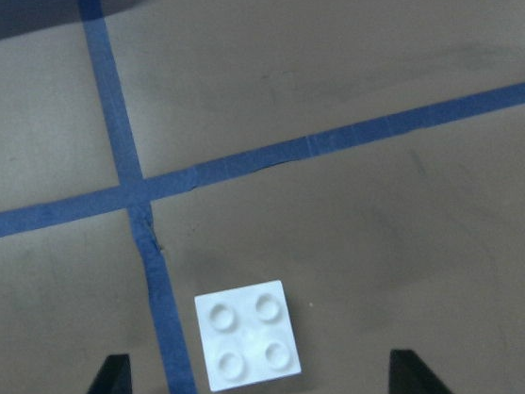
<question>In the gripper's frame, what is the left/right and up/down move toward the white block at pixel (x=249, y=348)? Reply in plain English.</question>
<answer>Needs 0.3cm to the left and 1.0cm up to point at the white block at pixel (x=249, y=348).</answer>
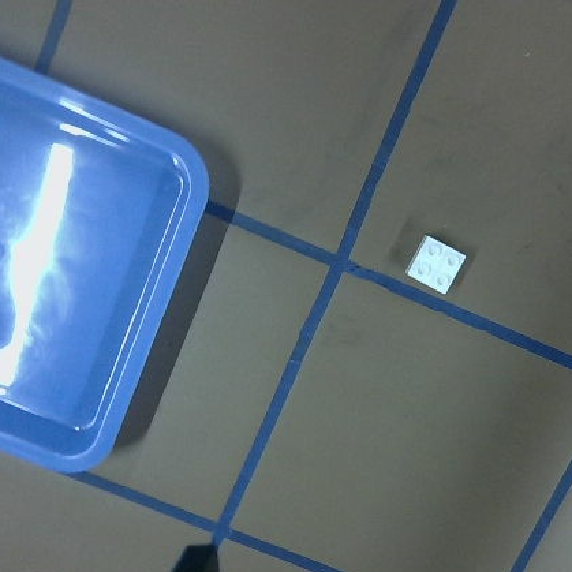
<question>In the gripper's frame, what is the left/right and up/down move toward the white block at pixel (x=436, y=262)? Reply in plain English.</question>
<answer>Needs 4.0cm to the right and 7.1cm up to point at the white block at pixel (x=436, y=262).</answer>
